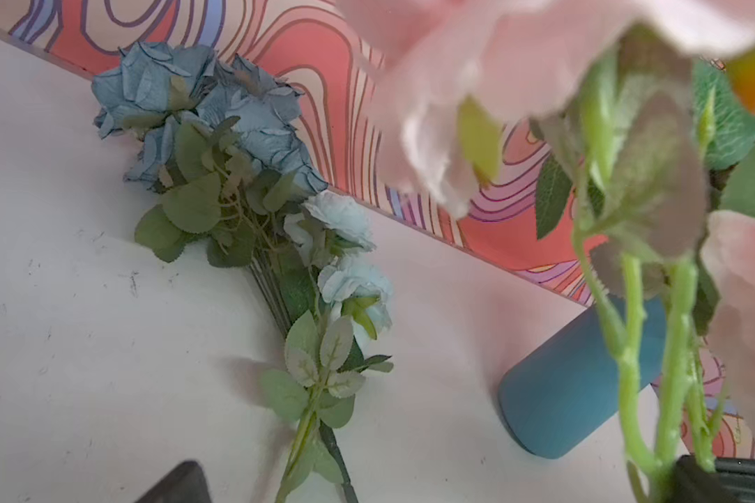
Q1. Would light from a torch held at the blue vase have to travel left or right across the picture to reach the green leaf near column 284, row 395?
A1. left

Q2. Suppose someone exchanges the positions of the blue vase and the green leaf; where would the green leaf sit relative to the blue vase in the photo, left or right?
A2. right

Q3. If a photographer sorted just the blue vase and the green leaf into near and far layers, would the blue vase go in the foreground or the background?
A3. the background

